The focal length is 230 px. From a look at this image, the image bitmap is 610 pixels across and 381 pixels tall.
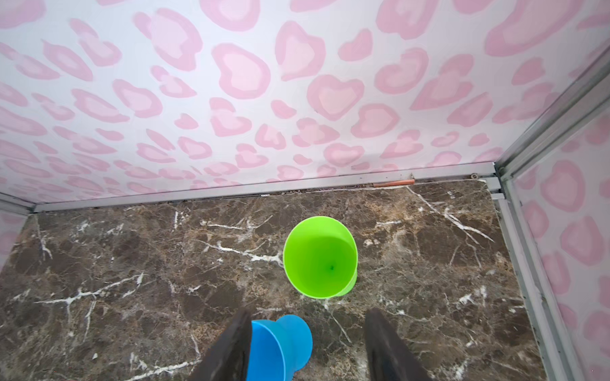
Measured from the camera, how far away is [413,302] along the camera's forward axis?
0.352m

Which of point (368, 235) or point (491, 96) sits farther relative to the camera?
point (368, 235)

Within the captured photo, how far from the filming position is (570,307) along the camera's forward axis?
0.334 metres

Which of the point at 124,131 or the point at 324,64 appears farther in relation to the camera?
the point at 124,131

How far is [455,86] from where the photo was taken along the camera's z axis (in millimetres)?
282

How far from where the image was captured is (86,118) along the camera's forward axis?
349mm

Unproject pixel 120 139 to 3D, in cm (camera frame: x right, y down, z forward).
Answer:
(-31.8, -8.2, 39.3)

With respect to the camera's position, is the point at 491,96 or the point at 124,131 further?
the point at 124,131

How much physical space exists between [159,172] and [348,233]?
439 millimetres

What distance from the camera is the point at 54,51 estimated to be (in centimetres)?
25.8

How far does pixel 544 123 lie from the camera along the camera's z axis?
317 mm

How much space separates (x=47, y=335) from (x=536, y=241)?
0.963m

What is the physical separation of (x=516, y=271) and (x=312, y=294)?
0.340m

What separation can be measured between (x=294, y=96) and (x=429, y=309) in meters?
0.355

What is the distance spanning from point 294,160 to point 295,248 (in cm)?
20.3

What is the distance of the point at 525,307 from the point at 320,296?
329 mm

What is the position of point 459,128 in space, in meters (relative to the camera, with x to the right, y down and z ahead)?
(0.238, -0.089, 0.348)

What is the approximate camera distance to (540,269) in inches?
14.58

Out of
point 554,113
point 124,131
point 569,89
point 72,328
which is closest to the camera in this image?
point 569,89

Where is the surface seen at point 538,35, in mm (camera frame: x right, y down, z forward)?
(233, -145, 226)

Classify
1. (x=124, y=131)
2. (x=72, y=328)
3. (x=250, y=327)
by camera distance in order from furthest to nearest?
(x=72, y=328), (x=124, y=131), (x=250, y=327)

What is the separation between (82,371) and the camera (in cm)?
42.6

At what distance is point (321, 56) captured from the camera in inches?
10.01
